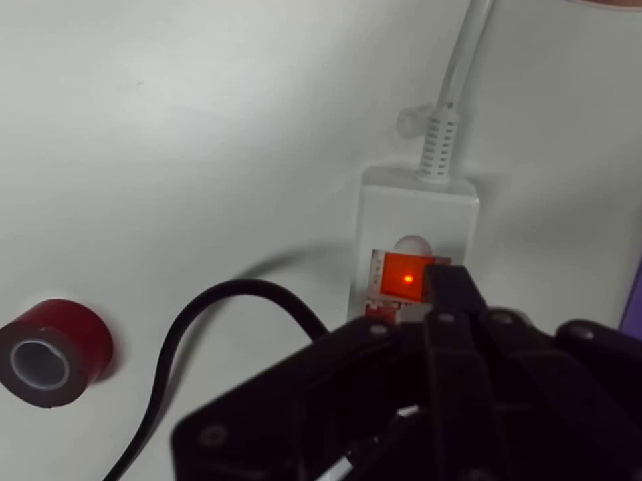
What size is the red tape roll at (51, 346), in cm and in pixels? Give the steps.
Real size ≈ 5.7 cm
Edge pixels: (10, 391), (92, 312)
Size in the image = sqrt((92 - 10)^2 + (391 - 312)^2) = 114 px
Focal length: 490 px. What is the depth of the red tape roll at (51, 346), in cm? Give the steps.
Distance = focal length * real size / size in the image = 490 * 5.7 / 114 = 24.5 cm
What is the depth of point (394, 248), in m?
0.203
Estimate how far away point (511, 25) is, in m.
0.209
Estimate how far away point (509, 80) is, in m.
0.217
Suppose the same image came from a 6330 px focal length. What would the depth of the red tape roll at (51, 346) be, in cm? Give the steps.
Distance = focal length * real size / size in the image = 6330 * 5.7 / 114 = 316.5 cm
